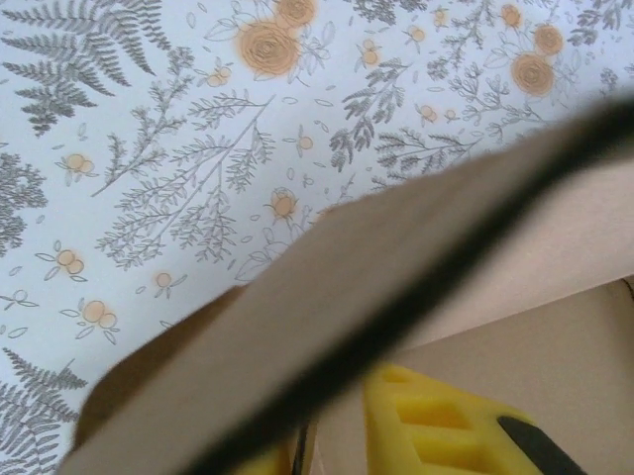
Depth of point (521, 36) from the viewer?
[A] 32.7 cm
[B] 19.7 cm
[C] 11.9 cm
A
In this picture, how far from the camera is point (46, 141)?
[A] 24.2 cm
[B] 50.8 cm
A
What's the camera's distance to point (564, 365)?
[A] 27.7 cm
[B] 48.1 cm
[C] 9.2 cm
[D] 15.9 cm
A
Point (505, 55) and point (220, 217): which one is nearer to the camera?
[A] point (505, 55)
[B] point (220, 217)
B
Is the separation between point (168, 233) and the camera under 50 cm?
[A] Yes
[B] No
A
Find the distance between point (236, 224) and the camera.
[A] 172.8 cm
[B] 48.2 cm
[C] 25.5 cm
[D] 91.3 cm
C
Measure how far point (168, 233) and point (564, 365) are from each other.
[A] 29.1 cm
[B] 14.3 cm
A
